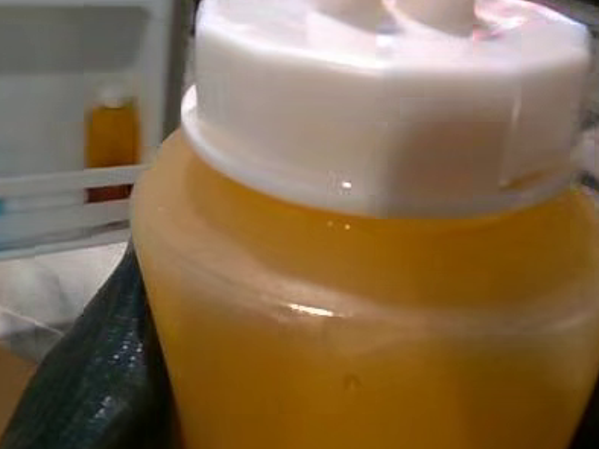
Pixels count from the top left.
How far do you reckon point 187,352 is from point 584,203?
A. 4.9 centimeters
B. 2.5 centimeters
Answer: A
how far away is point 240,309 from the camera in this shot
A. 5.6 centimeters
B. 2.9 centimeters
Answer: A
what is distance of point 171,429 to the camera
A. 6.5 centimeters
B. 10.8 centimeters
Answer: A
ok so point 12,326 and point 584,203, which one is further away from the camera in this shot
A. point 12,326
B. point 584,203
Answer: A
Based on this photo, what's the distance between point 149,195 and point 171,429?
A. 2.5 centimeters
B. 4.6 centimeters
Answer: A
